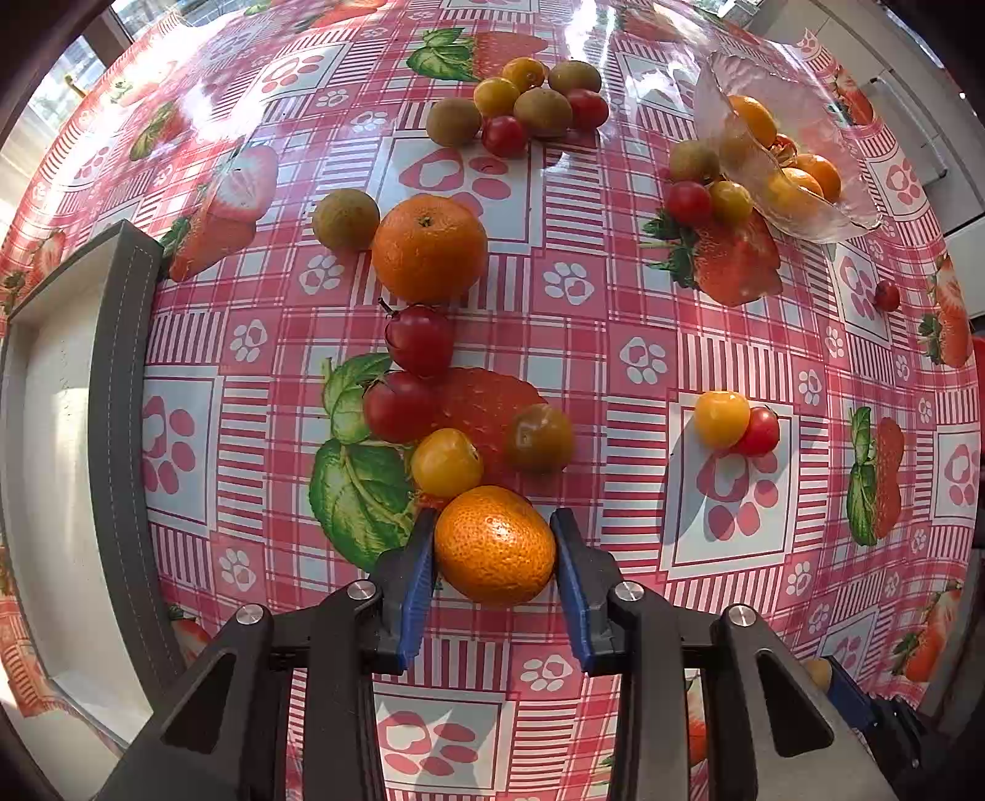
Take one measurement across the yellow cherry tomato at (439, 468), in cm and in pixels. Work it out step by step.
Real size: about 2.2 cm
Edges: (414, 483), (475, 448)
Apparent size = sqrt((475 - 414)^2 + (483 - 448)^2) = 70 px
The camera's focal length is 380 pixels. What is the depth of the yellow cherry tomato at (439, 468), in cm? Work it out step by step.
Depth = focal length * real size / apparent size = 380 * 2.2 / 70 = 11.9 cm
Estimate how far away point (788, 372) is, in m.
0.139
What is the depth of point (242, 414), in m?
0.127
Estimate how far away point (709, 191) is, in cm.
13.7
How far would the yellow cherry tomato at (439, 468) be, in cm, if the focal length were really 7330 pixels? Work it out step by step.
Depth = focal length * real size / apparent size = 7330 * 2.2 / 70 = 230.4 cm
